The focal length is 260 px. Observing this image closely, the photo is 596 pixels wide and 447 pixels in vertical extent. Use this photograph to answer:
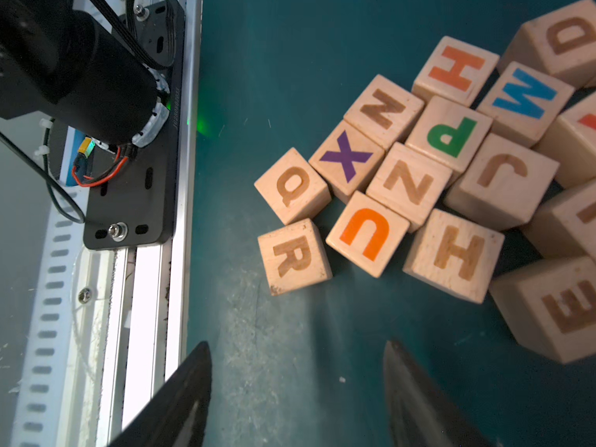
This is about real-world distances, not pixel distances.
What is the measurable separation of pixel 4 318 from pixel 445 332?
312 millimetres

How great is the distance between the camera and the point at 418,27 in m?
0.178

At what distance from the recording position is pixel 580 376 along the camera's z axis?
0.421 ft

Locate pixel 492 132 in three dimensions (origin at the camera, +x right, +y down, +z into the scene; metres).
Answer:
(0.097, -0.042, 0.134)

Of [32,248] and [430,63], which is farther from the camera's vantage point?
[32,248]

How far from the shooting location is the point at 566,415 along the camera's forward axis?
0.127 m

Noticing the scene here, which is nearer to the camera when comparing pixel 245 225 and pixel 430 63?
pixel 430 63

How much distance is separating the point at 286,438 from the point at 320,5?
0.274 meters

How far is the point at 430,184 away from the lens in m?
0.129

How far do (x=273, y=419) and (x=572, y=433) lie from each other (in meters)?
0.140

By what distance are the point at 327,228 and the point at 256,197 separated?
5.3 centimetres

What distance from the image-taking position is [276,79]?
0.195 m

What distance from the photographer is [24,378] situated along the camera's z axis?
185mm

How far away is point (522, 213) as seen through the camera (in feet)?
0.388

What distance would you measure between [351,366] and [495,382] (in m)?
0.069

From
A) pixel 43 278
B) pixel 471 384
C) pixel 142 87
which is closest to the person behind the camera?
pixel 471 384

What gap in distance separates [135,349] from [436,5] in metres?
0.298

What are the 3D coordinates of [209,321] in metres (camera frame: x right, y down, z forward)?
(-0.058, 0.059, 0.170)

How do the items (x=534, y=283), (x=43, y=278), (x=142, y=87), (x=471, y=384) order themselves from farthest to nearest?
(x=43, y=278) > (x=142, y=87) > (x=471, y=384) > (x=534, y=283)

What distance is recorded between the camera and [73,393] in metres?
0.174

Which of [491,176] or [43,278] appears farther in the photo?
[43,278]

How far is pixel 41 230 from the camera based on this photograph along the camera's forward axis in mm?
209

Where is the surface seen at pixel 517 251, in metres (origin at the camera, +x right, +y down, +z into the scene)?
(0.114, 0.013, 0.141)
